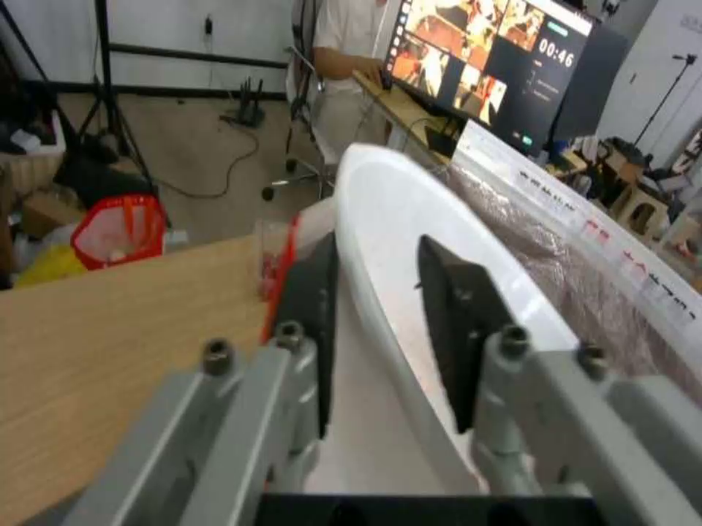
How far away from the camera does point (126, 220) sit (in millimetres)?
1333

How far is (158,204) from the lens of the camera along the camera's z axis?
1.382 m

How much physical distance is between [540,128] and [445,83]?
1.237 ft

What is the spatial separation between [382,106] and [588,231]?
1216mm

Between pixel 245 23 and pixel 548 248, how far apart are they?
2.909 m

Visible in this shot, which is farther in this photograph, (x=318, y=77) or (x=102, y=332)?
(x=318, y=77)

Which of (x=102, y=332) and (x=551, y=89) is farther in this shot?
(x=551, y=89)

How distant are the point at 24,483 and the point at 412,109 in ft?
4.669

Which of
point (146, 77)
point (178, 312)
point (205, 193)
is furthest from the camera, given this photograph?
point (146, 77)

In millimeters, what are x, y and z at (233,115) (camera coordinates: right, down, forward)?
(-914, -862, 2740)

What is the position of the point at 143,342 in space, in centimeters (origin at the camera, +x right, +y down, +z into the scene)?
(-27.4, 7.9, 46.3)

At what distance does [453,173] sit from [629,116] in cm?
550.7

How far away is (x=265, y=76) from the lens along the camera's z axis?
9.719ft

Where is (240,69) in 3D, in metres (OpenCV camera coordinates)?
(-0.881, -1.165, 2.812)

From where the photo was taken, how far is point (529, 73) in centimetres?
123.3

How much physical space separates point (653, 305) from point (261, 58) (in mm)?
3080

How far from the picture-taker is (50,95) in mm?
1711

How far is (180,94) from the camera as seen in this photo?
102.94 inches

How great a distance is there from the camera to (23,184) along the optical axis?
1.500m

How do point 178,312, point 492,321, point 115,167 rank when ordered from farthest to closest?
1. point 115,167
2. point 178,312
3. point 492,321

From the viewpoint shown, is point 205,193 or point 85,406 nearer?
point 85,406

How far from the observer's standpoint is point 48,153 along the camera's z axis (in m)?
1.589

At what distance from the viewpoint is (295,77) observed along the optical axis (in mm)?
1960
